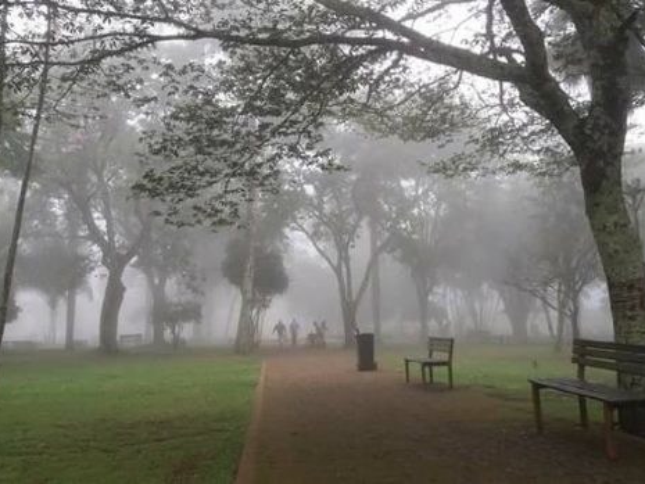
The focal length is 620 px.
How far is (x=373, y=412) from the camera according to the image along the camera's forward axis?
28.5ft

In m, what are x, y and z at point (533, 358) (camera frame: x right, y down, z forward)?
(7.52, 4.15, 21.84)

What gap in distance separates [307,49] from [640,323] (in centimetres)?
648

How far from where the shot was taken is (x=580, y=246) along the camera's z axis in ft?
91.7

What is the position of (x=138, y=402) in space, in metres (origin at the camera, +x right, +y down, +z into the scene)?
(-3.13, 2.74, 10.57)

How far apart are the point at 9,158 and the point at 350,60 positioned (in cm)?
1669

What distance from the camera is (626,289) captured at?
674 centimetres

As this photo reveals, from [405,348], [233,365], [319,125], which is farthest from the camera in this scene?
[405,348]

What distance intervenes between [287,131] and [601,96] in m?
4.25

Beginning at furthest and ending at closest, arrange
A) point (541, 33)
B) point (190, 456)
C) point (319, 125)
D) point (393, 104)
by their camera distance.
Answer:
point (393, 104) > point (319, 125) > point (541, 33) > point (190, 456)

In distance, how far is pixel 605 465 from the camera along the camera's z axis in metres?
5.40

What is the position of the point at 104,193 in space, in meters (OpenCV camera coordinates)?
(-10.36, -2.31, 29.64)

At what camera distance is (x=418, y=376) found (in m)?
14.2

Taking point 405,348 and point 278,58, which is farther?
point 405,348

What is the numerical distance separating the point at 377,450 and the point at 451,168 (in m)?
7.45

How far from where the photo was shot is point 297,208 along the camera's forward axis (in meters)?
31.8

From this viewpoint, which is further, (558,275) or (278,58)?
(558,275)

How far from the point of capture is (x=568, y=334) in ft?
158

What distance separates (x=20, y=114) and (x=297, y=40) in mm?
4235

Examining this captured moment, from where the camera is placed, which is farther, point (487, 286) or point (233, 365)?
point (487, 286)

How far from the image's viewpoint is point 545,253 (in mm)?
26408

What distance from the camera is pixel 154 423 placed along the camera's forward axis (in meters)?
8.32

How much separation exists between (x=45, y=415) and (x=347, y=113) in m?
6.91
